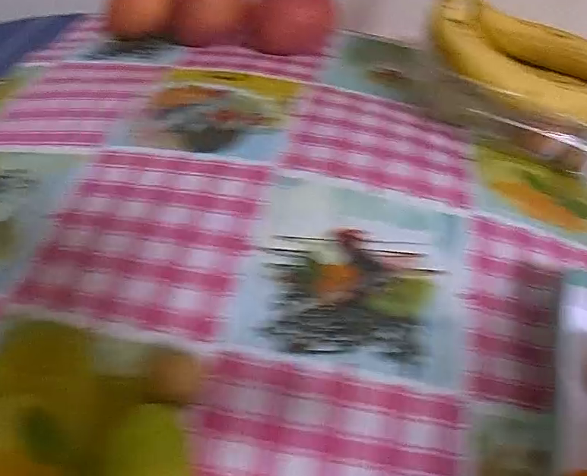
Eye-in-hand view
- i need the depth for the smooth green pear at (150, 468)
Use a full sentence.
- From where the picture was taken, the smooth green pear at (150, 468) is about 5.5 inches away.
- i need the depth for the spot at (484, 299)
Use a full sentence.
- From where the picture was taken, the spot at (484, 299) is about 9.4 inches away.
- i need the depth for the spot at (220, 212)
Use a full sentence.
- From where the picture was taken, the spot at (220, 212) is about 10.4 inches away.
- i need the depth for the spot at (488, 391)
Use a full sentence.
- From where the picture was taken, the spot at (488, 391) is about 8.0 inches away.
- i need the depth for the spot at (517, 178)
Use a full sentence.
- From where the picture was taken, the spot at (517, 178) is about 12.1 inches away.
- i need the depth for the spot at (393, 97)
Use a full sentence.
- From where the picture was taken, the spot at (393, 97) is about 14.6 inches away.
